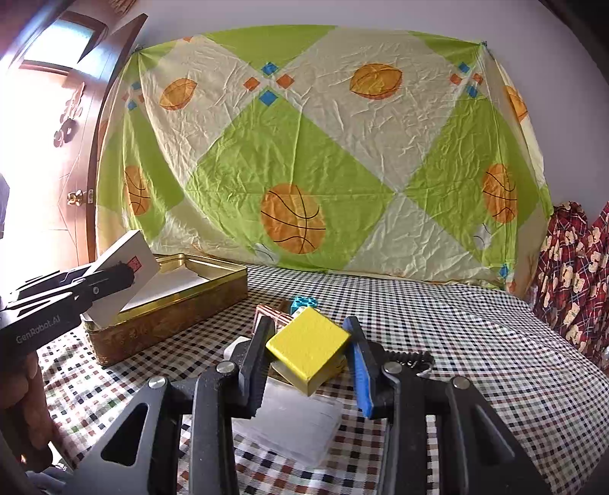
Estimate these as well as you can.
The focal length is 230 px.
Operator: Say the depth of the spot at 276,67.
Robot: It's 450 millimetres away.
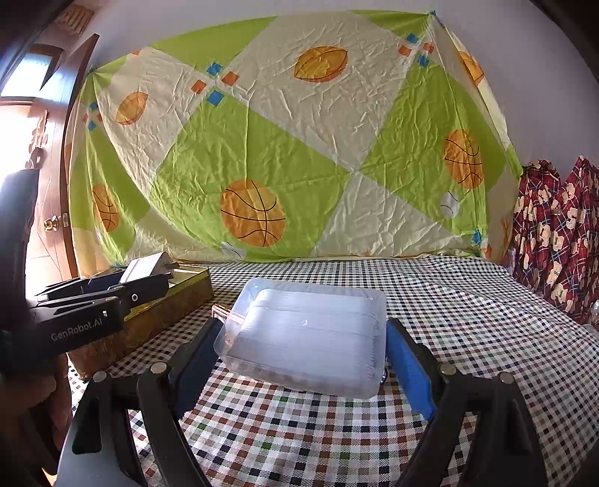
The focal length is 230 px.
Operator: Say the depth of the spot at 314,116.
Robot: It's 452 millimetres away.
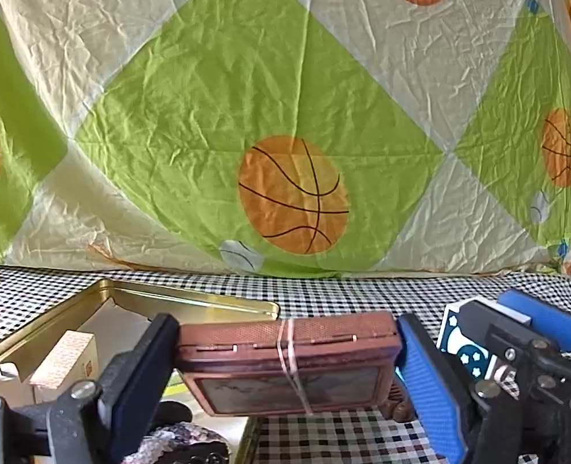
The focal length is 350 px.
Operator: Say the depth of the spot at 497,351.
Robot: It's 123 millimetres away.
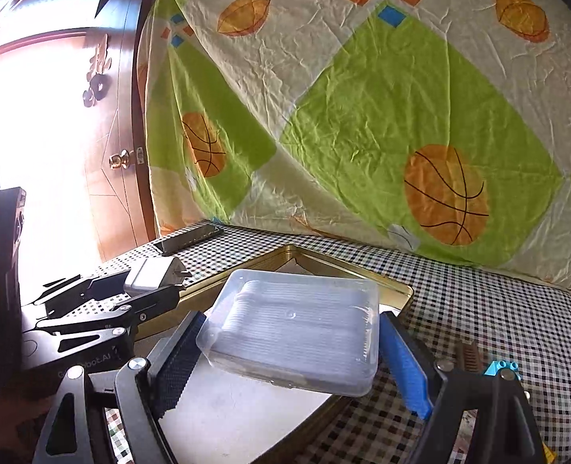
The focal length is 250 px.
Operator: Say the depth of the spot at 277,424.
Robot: It's 146 millimetres away.
